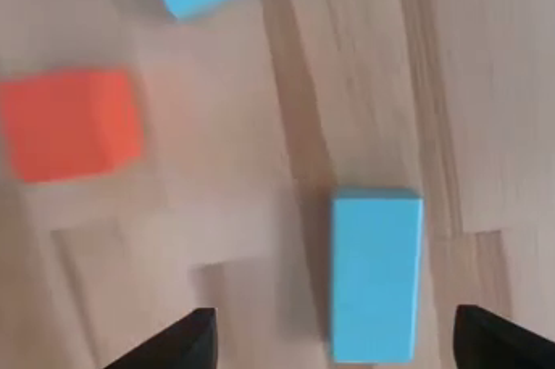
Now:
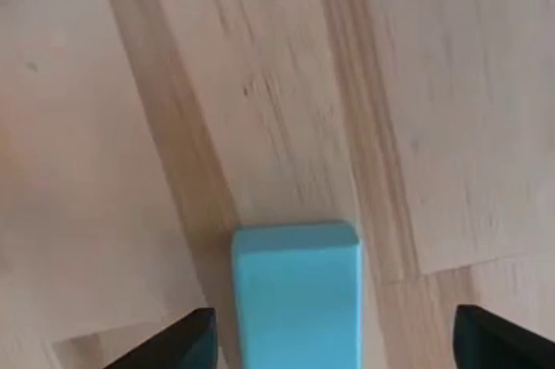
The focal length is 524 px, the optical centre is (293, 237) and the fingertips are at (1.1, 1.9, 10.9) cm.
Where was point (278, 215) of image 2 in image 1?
[363, 178]
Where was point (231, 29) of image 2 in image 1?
[342, 46]
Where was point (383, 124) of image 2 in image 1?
[441, 117]
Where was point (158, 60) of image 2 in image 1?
[291, 65]
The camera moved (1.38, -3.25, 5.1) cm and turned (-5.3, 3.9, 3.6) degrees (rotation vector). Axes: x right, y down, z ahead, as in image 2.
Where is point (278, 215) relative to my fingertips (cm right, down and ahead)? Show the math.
Same point in image 1: (363, 178)
Lens distortion: small
With the camera's turn undone = (363, 178) rotated by (5.3, -3.9, -3.6) degrees = (322, 126)
Shift in y = 126 - 215 = -89 px
Pixels from centre = 126 - 237 = -111 px
Depth = (focal length · move down - pixels from centre · move ahead) / shift = (524 · (-3.25) - (-111) · 5.1) / (-89) = (-1703 - (-566.1)) / (-89) = -1136.9 / (-89) = 12.8 cm
Right of the camera = (x - centre x) · depth / focal length = (278 - 293) · 12.8 / 524 = -0.4 cm
Down from the camera = (y - centre y) · depth / focal length = (215 - 237) · 12.8 / 524 = -0.5 cm
Offset = (right, down, depth) - fingertips = (-0.4, -0.5, 12.8) - (1.1, 1.9, 10.9) = (-1.5, -2.4, 1.9) cm
Is that point where the fingertips would close? no
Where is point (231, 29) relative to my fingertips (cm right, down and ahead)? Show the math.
Same point in image 1: (342, 46)
Lens distortion: small
With the camera's turn undone = (342, 46) rotated by (5.3, -3.9, -3.6) degrees = (293, -12)
Shift in x = 293 - 231 = 62 px
Pixels from centre = 293 - 293 = 0 px
Depth = (focal length · move right - pixels from centre · move ahead) / shift = (524 · 1.38 - 0 · 5.1) / 62 = (723.12 - 0) / 62 = 723.12 / 62 = 11.7 cm
Right of the camera = (x - centre x) · depth / focal length = (231 - 293) · 11.7 / 524 = -1.4 cm
Down from the camera = (y - centre y) · depth / focal length = (29 - 237) · 11.7 / 524 = -4.6 cm
Offset = (right, down, depth) - fingertips = (-1.4, -4.6, 11.7) - (1.1, 1.9, 10.9) = (-2.5, -6.5, 0.8) cm
Is that point where the fingertips would close? no
